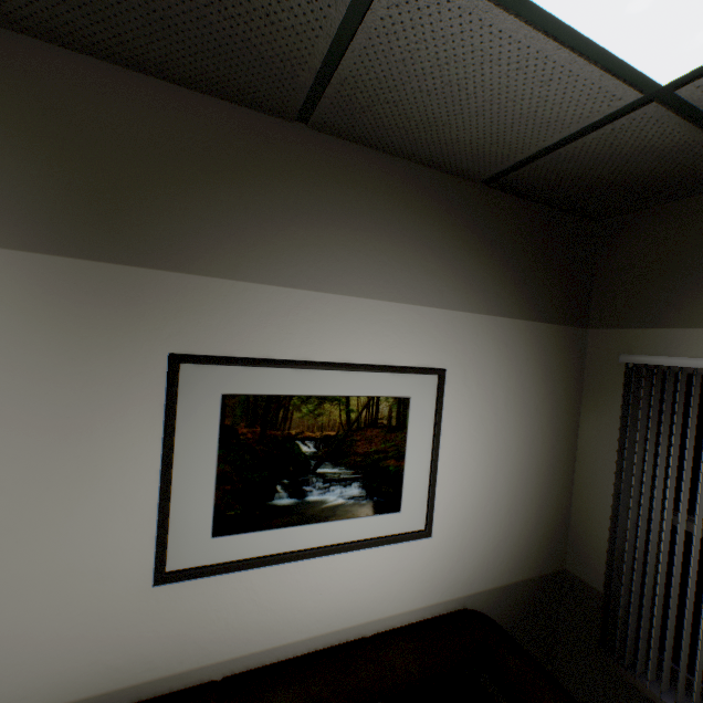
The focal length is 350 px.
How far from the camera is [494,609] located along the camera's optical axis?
2.12 metres

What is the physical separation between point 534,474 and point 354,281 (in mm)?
1659

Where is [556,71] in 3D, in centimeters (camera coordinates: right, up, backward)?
(64, 88, -111)

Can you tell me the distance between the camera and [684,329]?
187cm

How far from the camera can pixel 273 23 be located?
1023 mm

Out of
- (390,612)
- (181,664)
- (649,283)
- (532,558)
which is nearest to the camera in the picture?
(181,664)

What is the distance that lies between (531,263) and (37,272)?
2312 millimetres

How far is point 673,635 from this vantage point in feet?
5.91

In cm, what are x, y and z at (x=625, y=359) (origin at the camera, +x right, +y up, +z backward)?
(155, -5, -201)

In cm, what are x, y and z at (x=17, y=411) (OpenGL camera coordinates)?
(-112, -20, -118)

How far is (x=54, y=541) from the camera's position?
124 centimetres

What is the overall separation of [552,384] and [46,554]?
2571 millimetres

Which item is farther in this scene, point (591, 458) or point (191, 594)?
point (591, 458)

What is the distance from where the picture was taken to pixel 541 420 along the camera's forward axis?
2.19m

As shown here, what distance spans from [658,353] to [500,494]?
118 centimetres

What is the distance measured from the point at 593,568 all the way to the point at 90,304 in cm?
302

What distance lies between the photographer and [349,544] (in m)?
1.68

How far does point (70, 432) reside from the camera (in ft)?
4.08

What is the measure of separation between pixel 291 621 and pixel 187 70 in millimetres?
2265

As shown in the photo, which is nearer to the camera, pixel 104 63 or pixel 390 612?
pixel 104 63

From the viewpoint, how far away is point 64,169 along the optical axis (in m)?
1.20

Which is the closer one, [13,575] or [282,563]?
[13,575]

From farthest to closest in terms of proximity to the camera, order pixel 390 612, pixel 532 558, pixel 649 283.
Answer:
pixel 532 558 > pixel 649 283 > pixel 390 612
